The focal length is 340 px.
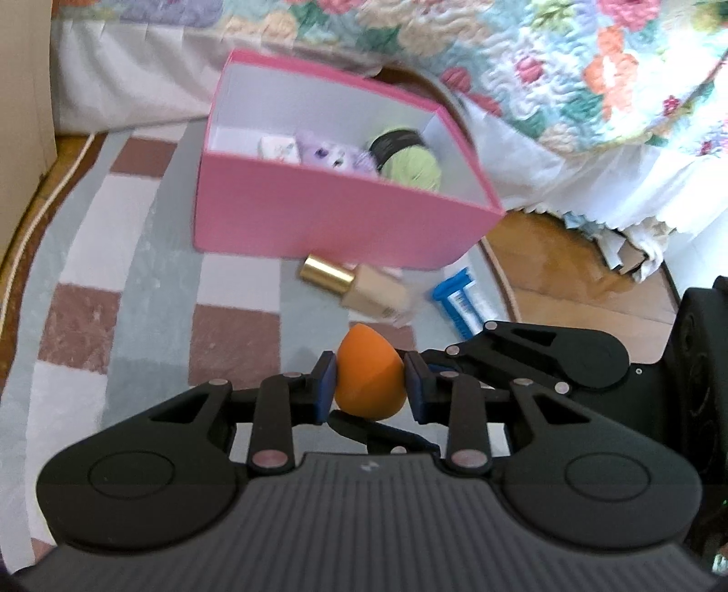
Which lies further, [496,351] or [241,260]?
[241,260]

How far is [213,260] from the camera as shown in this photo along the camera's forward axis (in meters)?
0.27

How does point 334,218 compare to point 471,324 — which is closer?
point 334,218

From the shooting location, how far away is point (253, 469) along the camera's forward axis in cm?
5.8

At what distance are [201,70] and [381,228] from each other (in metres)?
0.29

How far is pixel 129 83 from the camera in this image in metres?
0.26

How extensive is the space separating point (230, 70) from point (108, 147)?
0.16 meters

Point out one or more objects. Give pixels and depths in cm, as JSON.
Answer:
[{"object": "blue packet", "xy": [457, 302], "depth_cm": 34.6}, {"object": "green yarn ball", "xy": [412, 165], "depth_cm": 36.9}, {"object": "rug", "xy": [136, 291], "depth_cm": 22.2}, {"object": "pink box", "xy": [336, 223], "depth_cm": 27.8}, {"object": "orange sponge", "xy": [370, 384], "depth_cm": 14.4}, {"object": "gold-capped bottle", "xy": [359, 286], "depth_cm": 28.7}]

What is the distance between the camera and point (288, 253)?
0.30 metres

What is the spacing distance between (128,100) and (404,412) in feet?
1.42

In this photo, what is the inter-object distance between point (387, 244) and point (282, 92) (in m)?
0.22

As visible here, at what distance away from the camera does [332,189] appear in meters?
0.24

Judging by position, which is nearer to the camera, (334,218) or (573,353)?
(573,353)

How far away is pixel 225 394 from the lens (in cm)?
8.3

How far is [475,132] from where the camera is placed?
1.442ft

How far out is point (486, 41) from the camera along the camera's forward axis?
12.64 inches

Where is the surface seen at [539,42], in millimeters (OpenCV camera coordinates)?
(216, -306, 310)

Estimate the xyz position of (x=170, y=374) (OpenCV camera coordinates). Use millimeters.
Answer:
(-140, 64, 205)
